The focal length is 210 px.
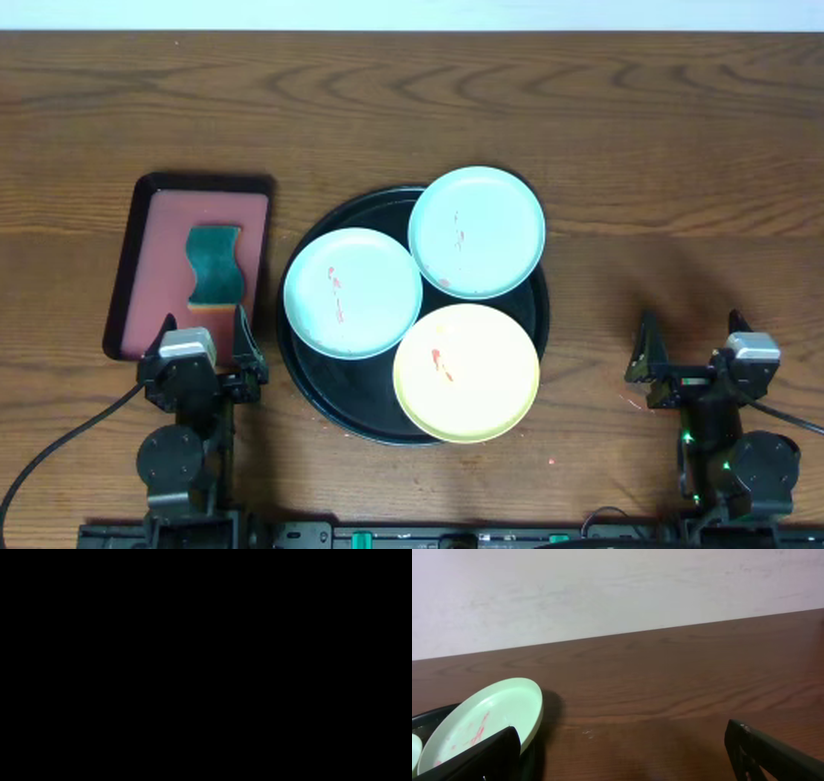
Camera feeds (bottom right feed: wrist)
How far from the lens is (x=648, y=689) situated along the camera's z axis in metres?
0.384

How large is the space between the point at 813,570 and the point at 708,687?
47.1 cm

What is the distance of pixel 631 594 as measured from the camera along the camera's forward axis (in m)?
0.561

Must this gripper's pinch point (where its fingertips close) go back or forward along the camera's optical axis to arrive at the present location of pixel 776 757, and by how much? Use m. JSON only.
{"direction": "back", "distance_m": 0.030}

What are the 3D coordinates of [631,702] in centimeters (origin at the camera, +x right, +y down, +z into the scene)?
(2.6, 6.6, 36.1)

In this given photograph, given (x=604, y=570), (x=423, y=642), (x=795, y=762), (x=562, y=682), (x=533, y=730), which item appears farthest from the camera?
(x=423, y=642)

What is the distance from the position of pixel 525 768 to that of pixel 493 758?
22.3 centimetres

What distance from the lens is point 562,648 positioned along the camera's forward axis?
586 mm

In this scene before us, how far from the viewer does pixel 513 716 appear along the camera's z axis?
33.4 centimetres

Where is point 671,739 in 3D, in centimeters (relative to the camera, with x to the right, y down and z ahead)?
(7.6, 10.4, 28.7)

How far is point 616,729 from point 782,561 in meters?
0.586

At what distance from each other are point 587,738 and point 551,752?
0.176 feet

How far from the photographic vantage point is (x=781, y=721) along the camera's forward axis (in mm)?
285

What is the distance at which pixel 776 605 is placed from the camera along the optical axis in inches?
22.67

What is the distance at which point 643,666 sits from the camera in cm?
45.3

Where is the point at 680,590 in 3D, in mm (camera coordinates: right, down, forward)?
(171, -198, 555)

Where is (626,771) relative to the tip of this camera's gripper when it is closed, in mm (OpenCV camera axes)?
(12, 97, 161)

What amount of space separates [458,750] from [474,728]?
36 mm

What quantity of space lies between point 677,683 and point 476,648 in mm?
607

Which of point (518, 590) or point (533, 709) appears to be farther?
point (518, 590)

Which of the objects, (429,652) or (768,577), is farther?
(429,652)

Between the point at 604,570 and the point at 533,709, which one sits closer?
the point at 533,709

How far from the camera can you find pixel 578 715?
353mm

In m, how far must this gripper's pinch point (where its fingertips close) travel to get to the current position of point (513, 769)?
0.047

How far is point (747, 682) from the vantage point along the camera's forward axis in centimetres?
36.2

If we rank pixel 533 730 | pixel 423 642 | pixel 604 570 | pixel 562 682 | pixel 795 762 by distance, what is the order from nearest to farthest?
pixel 795 762 < pixel 533 730 < pixel 562 682 < pixel 604 570 < pixel 423 642

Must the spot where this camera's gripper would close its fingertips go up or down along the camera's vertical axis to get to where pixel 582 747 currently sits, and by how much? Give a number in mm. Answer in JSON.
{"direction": "down", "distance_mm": 83}
